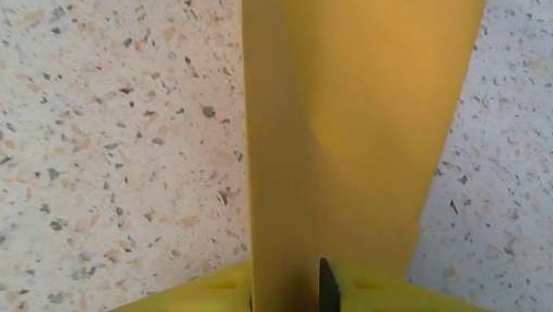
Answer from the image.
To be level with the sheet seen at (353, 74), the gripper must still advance 2.3 in.
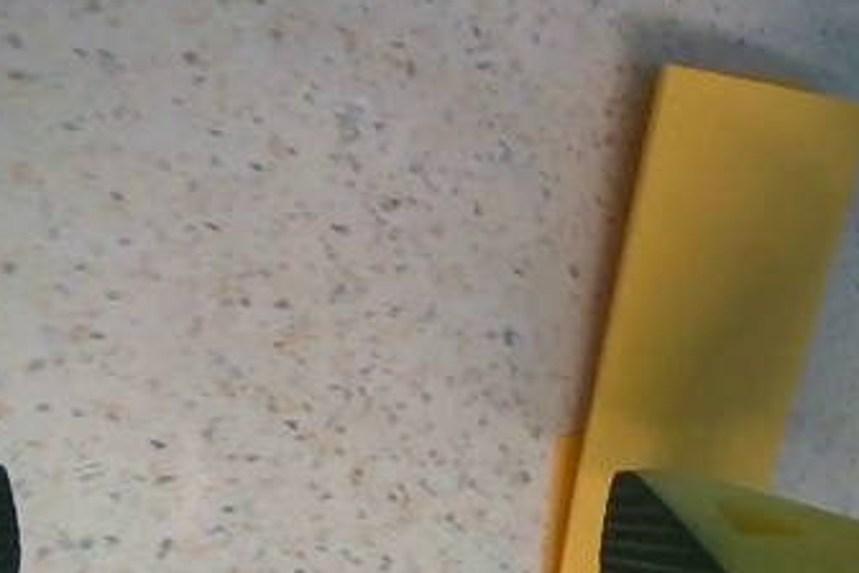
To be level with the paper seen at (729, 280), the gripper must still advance 6.5 in.
